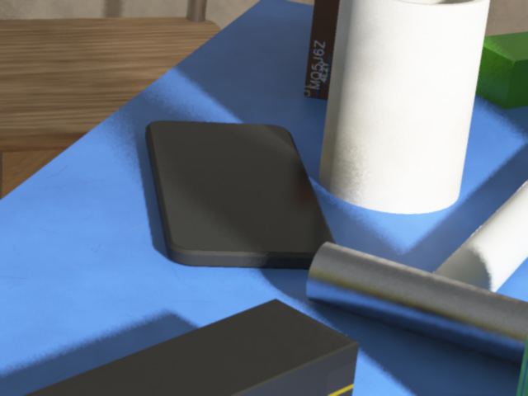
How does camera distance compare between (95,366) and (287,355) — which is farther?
(95,366)

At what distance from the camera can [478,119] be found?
92.9 cm

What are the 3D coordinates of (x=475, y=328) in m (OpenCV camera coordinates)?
(0.085, 0.053, 0.655)

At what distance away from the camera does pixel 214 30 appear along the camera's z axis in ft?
7.688

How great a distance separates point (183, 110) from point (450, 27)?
0.191 meters

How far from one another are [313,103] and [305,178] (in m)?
0.132

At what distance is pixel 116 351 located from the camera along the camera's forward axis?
642 millimetres

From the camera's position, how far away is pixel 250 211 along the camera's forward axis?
29.88 inches

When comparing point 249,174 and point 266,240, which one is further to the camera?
point 249,174

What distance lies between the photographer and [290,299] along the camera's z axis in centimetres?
69.8

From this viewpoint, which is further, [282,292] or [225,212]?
[225,212]

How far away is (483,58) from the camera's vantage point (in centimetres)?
95.8

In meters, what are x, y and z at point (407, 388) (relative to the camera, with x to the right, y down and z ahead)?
(0.057, 0.075, 0.638)

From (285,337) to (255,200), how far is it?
19.4cm

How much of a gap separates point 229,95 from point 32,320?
0.974 ft

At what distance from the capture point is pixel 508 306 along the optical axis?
25.78 inches

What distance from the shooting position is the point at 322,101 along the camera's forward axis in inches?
36.61
